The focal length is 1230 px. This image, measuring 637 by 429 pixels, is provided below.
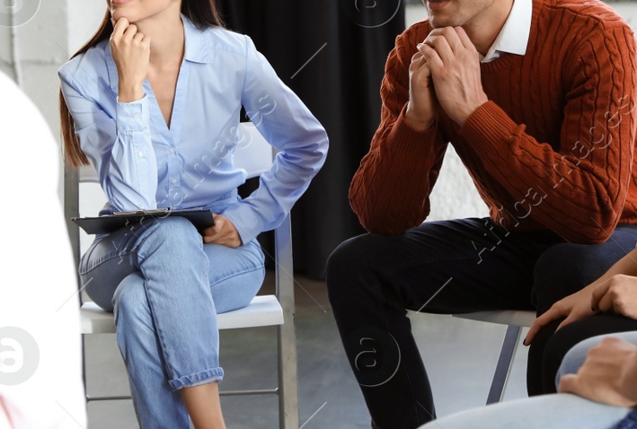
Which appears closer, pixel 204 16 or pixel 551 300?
pixel 551 300

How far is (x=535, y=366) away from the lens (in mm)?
1891

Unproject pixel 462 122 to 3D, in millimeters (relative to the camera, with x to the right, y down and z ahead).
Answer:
(233, -151, 2043)

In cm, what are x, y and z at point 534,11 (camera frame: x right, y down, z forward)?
(37, -36, 219)

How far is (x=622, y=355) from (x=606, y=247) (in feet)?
2.50

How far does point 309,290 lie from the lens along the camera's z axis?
14.4 feet

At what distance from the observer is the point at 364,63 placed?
428 cm

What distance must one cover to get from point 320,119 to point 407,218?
2087 millimetres

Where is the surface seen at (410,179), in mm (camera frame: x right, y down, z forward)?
(156, -60, 2148)

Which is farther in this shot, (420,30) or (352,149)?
(352,149)

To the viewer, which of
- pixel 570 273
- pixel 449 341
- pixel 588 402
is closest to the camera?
pixel 588 402

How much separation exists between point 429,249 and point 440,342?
1613 mm

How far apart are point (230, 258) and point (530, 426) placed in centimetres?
103

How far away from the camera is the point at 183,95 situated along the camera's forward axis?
2.36 meters

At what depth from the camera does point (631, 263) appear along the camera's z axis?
1844mm

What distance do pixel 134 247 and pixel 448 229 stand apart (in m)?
0.56

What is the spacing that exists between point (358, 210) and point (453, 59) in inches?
13.4

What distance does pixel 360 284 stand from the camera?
216cm

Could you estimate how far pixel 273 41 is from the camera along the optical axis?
433cm

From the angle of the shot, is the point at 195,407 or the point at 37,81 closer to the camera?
the point at 195,407

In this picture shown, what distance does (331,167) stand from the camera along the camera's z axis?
4282 mm

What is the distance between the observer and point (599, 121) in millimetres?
2046

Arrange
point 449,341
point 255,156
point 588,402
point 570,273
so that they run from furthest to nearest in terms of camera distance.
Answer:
point 449,341 > point 255,156 > point 570,273 > point 588,402
